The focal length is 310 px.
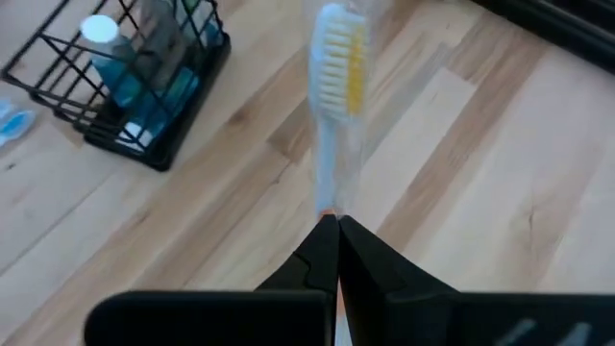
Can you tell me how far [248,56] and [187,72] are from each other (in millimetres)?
79

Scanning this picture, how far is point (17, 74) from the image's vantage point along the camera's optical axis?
12.48 inches

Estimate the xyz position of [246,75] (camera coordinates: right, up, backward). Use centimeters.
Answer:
(-6.3, 10.2, -32.2)

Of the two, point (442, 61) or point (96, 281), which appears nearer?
point (96, 281)

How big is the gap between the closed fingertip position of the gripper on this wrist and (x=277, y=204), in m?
0.171

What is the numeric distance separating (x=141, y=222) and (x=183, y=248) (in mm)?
45

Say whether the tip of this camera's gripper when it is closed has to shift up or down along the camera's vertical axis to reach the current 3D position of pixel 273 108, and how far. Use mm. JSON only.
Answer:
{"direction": "up", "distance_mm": 84}

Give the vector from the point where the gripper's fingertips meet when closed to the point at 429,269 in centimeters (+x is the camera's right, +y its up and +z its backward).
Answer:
(9.1, -6.1, -15.0)

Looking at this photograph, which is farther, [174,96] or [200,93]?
[200,93]

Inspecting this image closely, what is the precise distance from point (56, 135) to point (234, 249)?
0.680 ft

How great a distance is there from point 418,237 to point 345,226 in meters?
0.198

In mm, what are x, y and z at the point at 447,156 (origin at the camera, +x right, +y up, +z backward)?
(132, 17, -295)

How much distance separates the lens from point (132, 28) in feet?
1.108

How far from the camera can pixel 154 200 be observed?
0.275 meters

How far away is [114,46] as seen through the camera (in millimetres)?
217

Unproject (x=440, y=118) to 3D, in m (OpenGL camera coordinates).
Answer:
(0.132, 0.055, -0.309)

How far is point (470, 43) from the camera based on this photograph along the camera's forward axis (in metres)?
0.342

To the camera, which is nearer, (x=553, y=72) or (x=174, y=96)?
(x=174, y=96)

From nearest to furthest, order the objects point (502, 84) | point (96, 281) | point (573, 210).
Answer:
point (96, 281)
point (573, 210)
point (502, 84)

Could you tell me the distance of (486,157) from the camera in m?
0.295

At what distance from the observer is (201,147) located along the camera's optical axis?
0.293 metres

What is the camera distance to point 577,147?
30.0 cm

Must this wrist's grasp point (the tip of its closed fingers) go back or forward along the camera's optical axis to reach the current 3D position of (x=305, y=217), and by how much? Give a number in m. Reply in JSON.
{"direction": "forward", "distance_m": 0.163}

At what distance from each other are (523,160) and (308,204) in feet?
0.684

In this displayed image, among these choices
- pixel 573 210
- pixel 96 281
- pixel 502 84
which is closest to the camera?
pixel 96 281

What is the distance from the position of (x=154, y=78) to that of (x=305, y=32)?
17.5 cm

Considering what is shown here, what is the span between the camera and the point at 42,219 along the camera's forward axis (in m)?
0.268
